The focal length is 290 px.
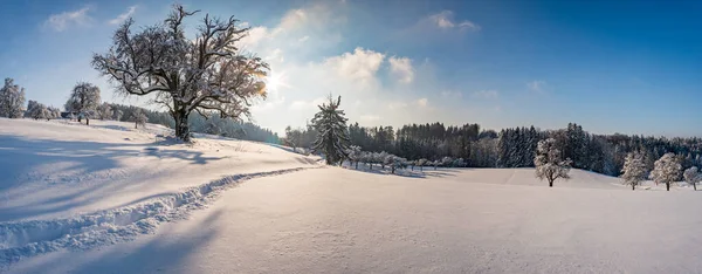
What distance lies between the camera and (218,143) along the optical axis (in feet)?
74.7

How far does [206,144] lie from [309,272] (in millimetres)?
18914

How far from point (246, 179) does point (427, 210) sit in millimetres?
7422

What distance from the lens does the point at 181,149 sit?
15594 millimetres

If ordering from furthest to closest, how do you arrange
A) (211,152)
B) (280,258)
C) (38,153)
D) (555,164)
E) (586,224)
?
(555,164) > (211,152) > (38,153) > (586,224) > (280,258)

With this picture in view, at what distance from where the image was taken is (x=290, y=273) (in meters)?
4.09

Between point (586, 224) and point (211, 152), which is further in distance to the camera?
point (211, 152)

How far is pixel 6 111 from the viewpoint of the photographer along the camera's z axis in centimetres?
5925

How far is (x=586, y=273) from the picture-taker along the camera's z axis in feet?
14.2

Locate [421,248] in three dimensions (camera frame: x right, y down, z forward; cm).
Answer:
(122, 193, 503)

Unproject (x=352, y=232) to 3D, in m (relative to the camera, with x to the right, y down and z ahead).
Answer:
(0.03, 1.90, 5.79)

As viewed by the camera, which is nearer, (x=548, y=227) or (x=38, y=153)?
(x=548, y=227)

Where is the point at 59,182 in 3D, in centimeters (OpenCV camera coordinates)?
(-707, 109, 705)

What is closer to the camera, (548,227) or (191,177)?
(548,227)

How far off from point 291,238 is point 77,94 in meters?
68.3

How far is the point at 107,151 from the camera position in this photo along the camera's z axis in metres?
10.8

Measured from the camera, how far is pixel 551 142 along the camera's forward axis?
42312 millimetres

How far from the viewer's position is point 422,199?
9039mm

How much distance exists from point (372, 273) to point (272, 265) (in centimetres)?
149

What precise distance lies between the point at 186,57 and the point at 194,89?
7.81 feet

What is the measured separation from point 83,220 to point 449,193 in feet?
32.1

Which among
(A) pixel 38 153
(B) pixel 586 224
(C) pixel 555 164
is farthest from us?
(C) pixel 555 164

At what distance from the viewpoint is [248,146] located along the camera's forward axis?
25.3 metres
